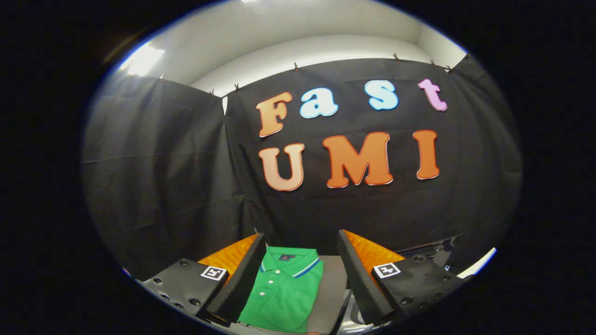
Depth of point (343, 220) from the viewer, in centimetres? Roughly 85.0 centimetres from the viewpoint.
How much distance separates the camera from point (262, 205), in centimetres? Depth: 107.3 centimetres.
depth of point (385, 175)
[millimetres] 756 millimetres.
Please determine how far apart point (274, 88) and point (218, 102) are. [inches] Approximately 20.5 inches.
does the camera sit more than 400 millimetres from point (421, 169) Yep
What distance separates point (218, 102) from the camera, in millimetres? Somewhere near 1030 millimetres.
